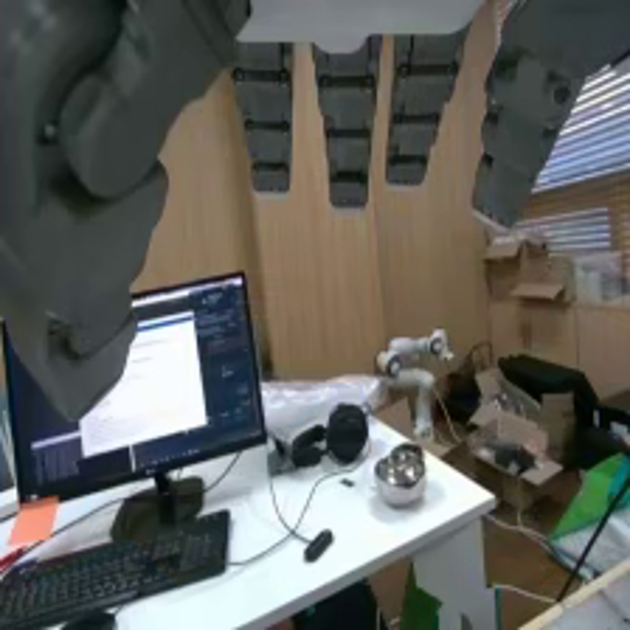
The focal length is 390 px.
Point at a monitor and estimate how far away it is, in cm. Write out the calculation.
Location: (187, 392)
Opposite edges: (9, 415), (258, 387)
Apparent span = √((258 − 9)² + (415 − 387)²) = 251 px
Physical span ≈ 54.8 cm
Depth = focal length × physical span ÷ apparent span = 390 × 54.8 ÷ 251 = 85.1 cm
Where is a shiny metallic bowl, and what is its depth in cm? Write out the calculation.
Location: (400, 479)
Opposite edges: (375, 475), (423, 475)
Apparent span = 423 − 375 = 48 px
Physical span ≈ 9.9 cm
Depth = focal length × physical span ÷ apparent span = 390 × 9.9 ÷ 48 = 80.4 cm
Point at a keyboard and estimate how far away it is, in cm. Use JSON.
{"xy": [74, 586], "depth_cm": 71.7}
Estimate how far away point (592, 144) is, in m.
2.338
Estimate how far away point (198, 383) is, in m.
0.926
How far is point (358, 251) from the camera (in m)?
2.626
